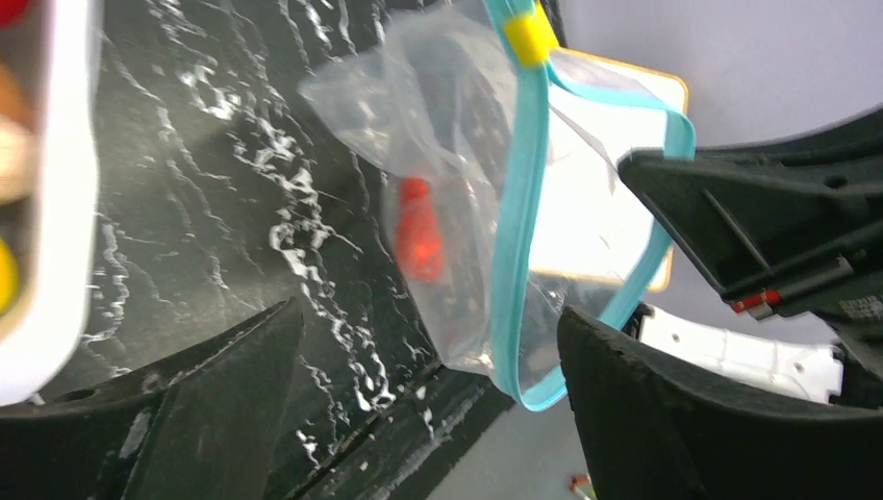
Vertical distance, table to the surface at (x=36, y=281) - 142 millimetres
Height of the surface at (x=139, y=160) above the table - 0 millimetres
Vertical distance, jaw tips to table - 257 millimetres
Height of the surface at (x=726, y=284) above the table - 305 millimetres
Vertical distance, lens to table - 367 millimetres
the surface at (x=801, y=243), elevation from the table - 333 millimetres
